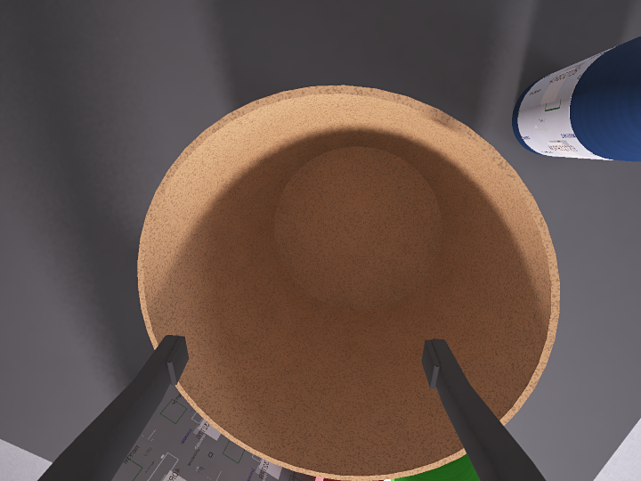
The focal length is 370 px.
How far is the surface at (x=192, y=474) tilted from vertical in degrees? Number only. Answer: 0
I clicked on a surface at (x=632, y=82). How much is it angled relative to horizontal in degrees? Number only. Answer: 60
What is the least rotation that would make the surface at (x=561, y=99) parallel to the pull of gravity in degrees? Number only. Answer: 0
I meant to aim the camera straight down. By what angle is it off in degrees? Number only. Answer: 18
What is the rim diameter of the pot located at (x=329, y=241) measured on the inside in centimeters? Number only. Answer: 21.0
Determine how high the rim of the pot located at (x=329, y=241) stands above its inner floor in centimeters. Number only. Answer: 17.5
